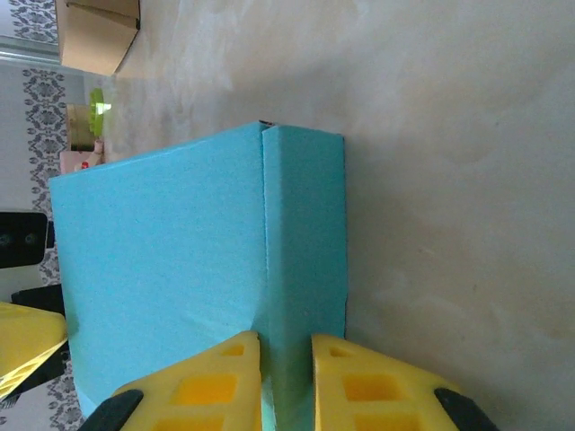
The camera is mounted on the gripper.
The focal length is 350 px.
Please say distance from gripper finger tip until the brown cardboard box at column 96, row 29. (Unit: millimetres) Around 314 mm to the brown cardboard box at column 96, row 29.
